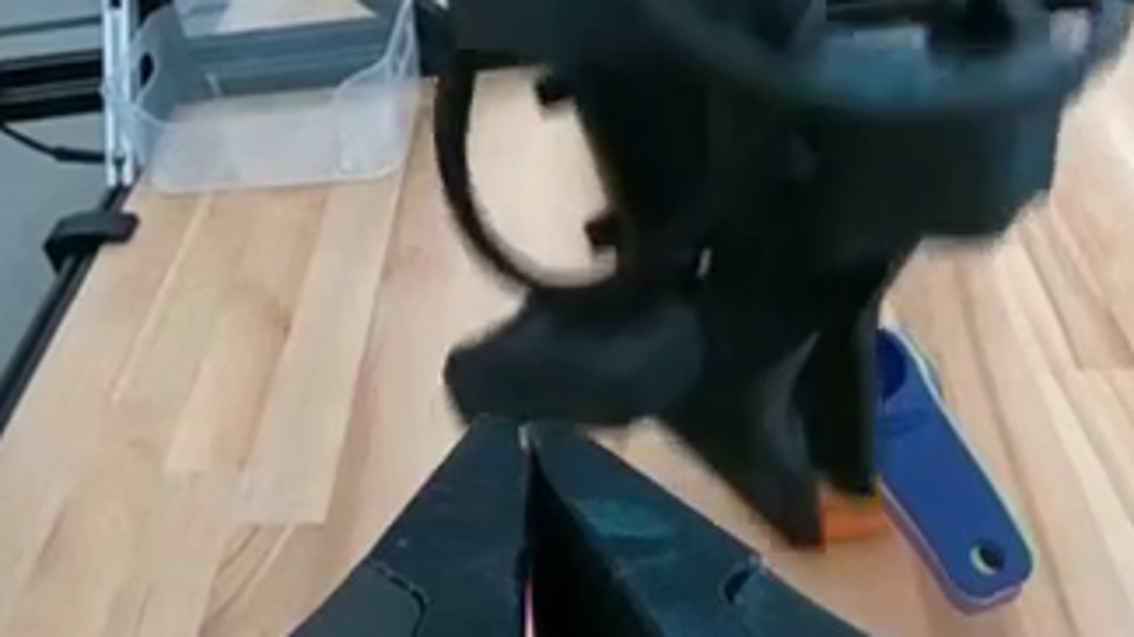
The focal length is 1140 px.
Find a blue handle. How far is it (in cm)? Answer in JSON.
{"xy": [943, 502], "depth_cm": 39.6}
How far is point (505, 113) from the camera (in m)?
0.79
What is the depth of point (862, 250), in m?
0.26
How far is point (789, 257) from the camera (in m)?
0.27
